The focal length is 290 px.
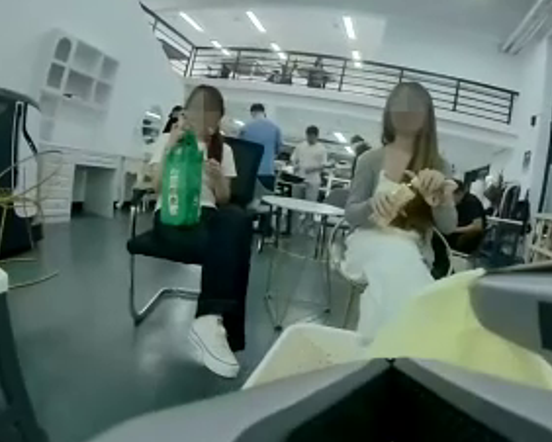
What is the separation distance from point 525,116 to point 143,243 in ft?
20.017

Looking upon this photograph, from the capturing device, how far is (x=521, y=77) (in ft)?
13.701

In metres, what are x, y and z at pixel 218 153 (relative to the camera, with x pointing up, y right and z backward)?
(0.347, -0.309, -1.588)

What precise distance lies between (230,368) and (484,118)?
6084mm

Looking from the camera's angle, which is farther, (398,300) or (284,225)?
(284,225)

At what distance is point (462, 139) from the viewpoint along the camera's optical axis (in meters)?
5.151

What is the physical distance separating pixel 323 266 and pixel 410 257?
202.5cm

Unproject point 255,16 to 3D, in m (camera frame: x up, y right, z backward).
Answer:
(4.842, -0.782, -6.490)

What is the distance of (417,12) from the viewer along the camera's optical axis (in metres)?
4.881

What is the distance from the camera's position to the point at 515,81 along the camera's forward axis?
436.6 cm

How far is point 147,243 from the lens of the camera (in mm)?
1307

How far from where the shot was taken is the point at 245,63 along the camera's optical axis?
6.859 metres

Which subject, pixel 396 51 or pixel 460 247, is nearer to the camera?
pixel 460 247

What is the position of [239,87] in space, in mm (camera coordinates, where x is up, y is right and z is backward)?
(2978, -931, -6563)

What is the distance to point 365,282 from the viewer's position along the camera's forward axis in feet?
2.840

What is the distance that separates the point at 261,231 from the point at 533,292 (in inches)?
139.16

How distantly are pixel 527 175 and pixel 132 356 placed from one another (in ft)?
18.382

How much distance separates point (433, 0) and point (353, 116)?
2.949 meters

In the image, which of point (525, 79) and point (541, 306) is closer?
point (541, 306)

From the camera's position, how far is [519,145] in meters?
4.120

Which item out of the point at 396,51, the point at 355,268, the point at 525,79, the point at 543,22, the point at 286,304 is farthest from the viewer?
the point at 396,51

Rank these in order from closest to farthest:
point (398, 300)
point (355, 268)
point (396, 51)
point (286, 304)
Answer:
point (398, 300)
point (355, 268)
point (286, 304)
point (396, 51)

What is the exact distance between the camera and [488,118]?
185.59 inches
